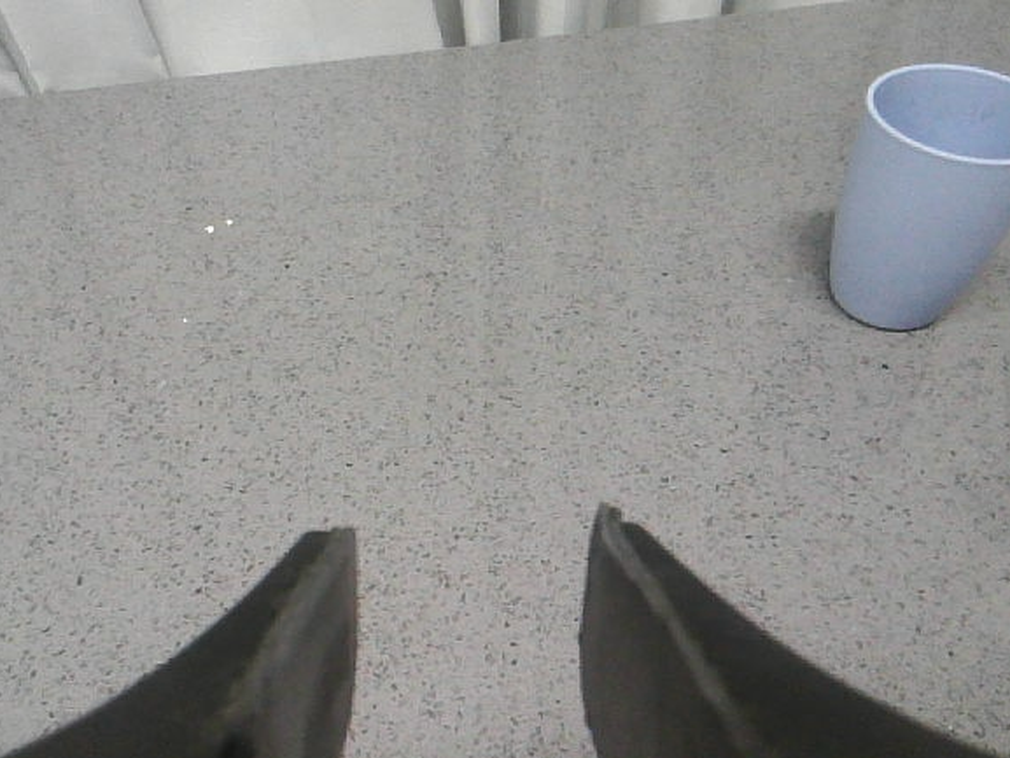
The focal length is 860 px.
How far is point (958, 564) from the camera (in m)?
0.338
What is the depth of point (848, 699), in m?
0.073
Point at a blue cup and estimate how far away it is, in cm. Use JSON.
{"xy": [921, 196], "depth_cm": 36.0}
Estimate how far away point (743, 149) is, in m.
0.533
